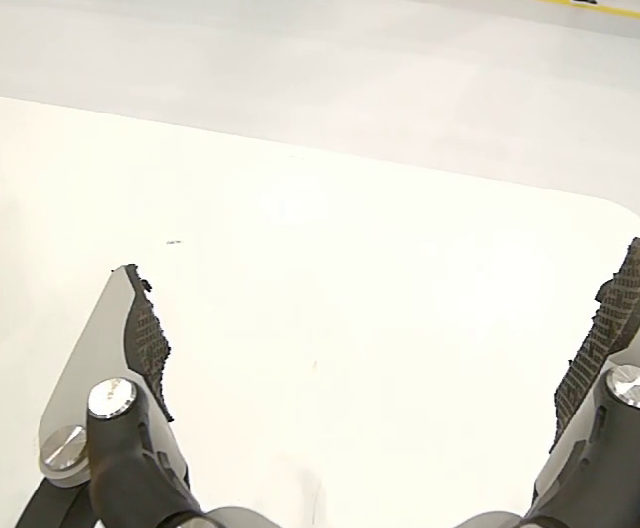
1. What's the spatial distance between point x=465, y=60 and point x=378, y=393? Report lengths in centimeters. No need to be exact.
Just about 181 cm.
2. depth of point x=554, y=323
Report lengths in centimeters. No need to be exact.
Close to 36 cm.
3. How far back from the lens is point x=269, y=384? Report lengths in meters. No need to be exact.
0.33 m or so.
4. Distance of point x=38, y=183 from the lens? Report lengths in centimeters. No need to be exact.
Somewhere near 44 cm.
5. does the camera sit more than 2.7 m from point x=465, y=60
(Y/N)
N
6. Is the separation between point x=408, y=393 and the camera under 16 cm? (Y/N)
N
